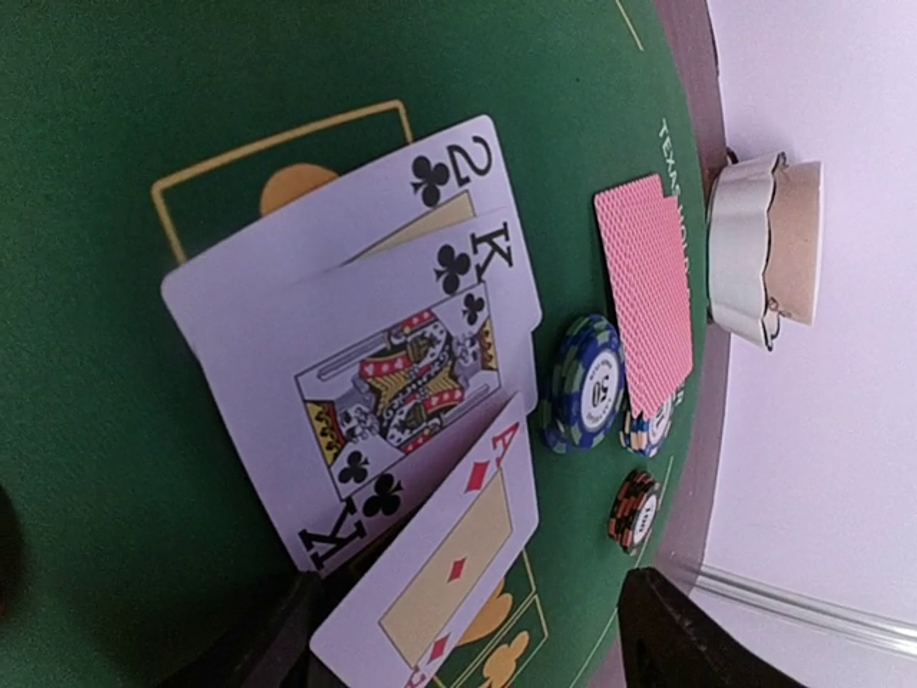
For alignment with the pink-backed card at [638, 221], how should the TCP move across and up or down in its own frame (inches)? right: 2.6 inches, up: 2.3 inches
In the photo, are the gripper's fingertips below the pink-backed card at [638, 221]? yes
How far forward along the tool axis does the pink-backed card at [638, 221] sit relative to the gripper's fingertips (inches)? 4.8 inches
